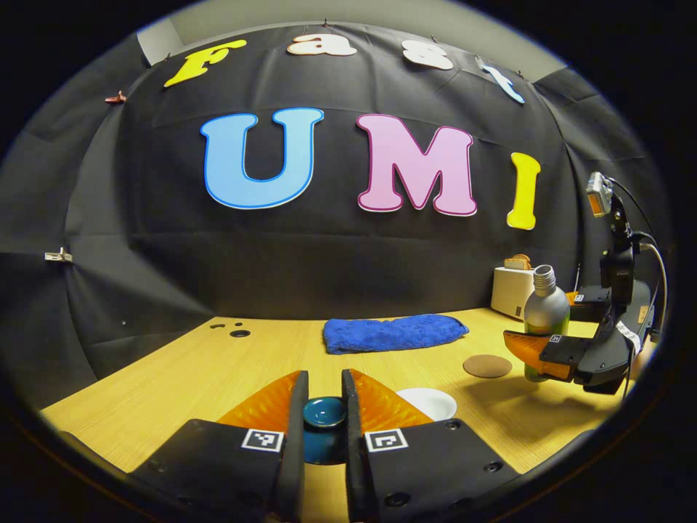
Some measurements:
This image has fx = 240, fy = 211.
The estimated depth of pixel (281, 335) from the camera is 54 cm.
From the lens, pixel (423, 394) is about 22 cm away.
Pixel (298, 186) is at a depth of 55 cm.
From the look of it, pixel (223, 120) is 47 cm from the camera.
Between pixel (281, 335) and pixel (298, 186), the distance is 44 cm.
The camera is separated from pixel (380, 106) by 54 cm.
